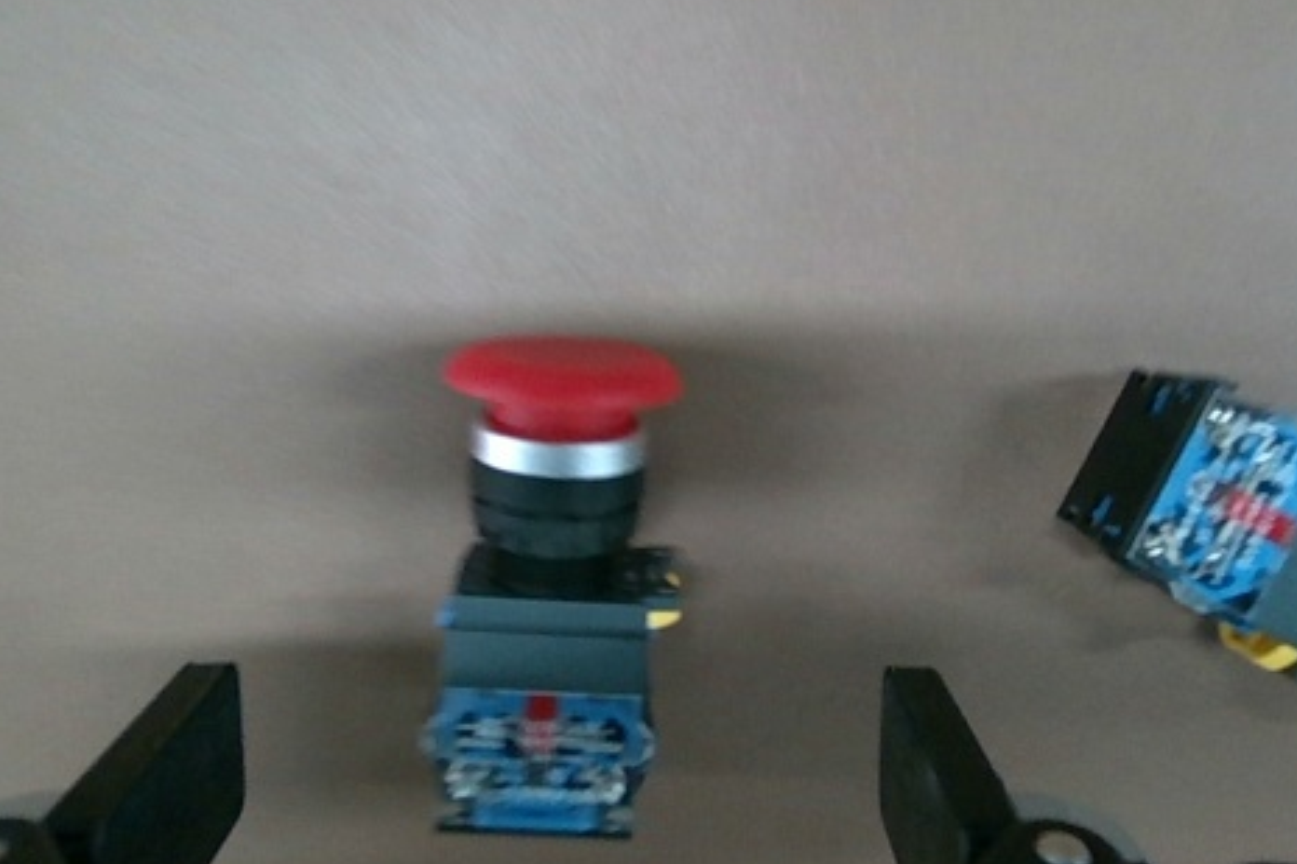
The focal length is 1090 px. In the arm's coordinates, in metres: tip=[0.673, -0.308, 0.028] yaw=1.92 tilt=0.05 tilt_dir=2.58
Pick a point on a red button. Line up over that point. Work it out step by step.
Red button: pixel (546, 524)
Where the gripper would land: (565, 669)
Error right in the image ≈ -0.002 m
Error up in the image ≈ 0.023 m
Image right, in the arm's axes = (cos(yaw), sin(yaw)) = (cos(1.92), sin(1.92)) = (-0.342, 0.940)
Image up, in the arm's axes = (-sin(yaw), cos(yaw)) = (-0.940, -0.342)
Move = error right × image right + error up × image up = -0.002 × (-0.342, 0.940) + 0.023 × (-0.940, -0.342) = (-0.021, -0.010) m
Goal = tip + move = (0.673, -0.308) + (-0.021, -0.010) = (0.652, -0.318) m
Distance to move = √((-0.021)² + (-0.010)²) = 0.023 m
Lined up before the move (within 0.02 m)? 0.023 ≥ 0.02, so no
